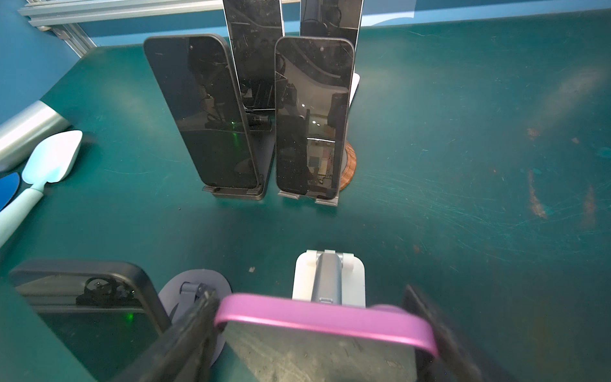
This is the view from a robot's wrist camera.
What depth would a depth sensor at the camera report for pixel (370, 319)? A rough figure will do.
About 7 centimeters
Estimate depth: pixel (545, 311). A rough figure will do.
About 19 centimeters
Tell me how far into the scene pixel (254, 182) sits, measured from the camera. A rough figure will do.
About 25 centimeters
Next: pixel (529, 298) or pixel (103, 135), which is closer to the camera?
Pixel (529, 298)
Depth reading at pixel (76, 287)? A rough figure will do.
About 12 centimeters
Give me the range from the camera to pixel (458, 128). A rough figure will do.
About 29 centimeters
